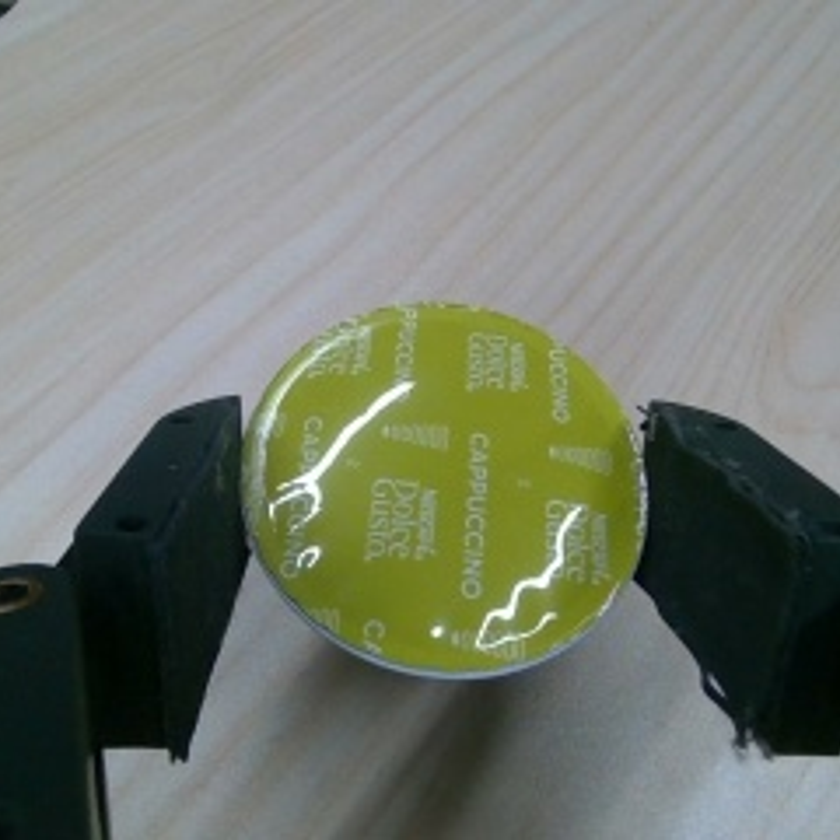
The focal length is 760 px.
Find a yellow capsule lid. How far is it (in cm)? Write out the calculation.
Position in the image: (446, 477)
Edges: (243, 490), (642, 490)
Apparent size = 642 - 243 = 399 px
Actual size ≈ 4.5 cm
Distance from the camera = focal length * actual size / apparent size = 760 * 4.5 / 399 = 8.6 cm
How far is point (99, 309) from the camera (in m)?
0.167
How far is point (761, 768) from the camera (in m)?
0.122
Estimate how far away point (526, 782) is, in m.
0.120
